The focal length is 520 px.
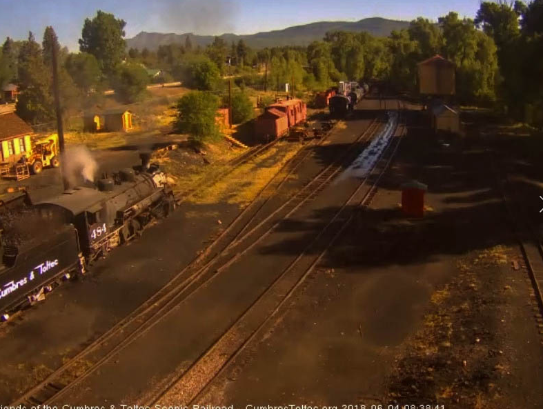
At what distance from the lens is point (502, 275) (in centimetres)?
1454

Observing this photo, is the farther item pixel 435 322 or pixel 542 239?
pixel 542 239

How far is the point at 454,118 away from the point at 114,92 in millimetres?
45346

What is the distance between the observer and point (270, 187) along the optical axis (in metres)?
25.6

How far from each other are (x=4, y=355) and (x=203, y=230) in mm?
9056

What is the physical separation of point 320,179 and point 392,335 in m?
16.0

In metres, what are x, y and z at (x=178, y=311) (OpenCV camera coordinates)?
(-2.32, 2.67, 12.92)

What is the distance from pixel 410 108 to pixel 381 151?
2958 centimetres

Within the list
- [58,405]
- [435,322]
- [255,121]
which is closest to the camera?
[58,405]

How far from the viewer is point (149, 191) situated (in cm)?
1927

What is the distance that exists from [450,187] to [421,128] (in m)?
21.6

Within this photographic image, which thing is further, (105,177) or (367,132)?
(367,132)

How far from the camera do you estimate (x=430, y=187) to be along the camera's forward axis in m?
24.8

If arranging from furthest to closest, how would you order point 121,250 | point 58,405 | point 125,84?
point 125,84
point 121,250
point 58,405

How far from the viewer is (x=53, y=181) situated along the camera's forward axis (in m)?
27.8

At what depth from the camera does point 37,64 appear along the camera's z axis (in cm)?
4248

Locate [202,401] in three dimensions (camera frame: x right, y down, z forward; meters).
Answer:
(-1.25, 3.57, 9.43)

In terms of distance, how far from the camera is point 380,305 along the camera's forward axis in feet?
43.0

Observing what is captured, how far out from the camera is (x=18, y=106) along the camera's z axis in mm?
45158

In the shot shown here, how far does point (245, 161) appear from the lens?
32047mm

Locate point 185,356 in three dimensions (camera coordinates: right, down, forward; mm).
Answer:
(-1823, 3207, 10959)

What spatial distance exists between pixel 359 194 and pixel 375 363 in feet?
46.1

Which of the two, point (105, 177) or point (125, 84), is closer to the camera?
point (105, 177)
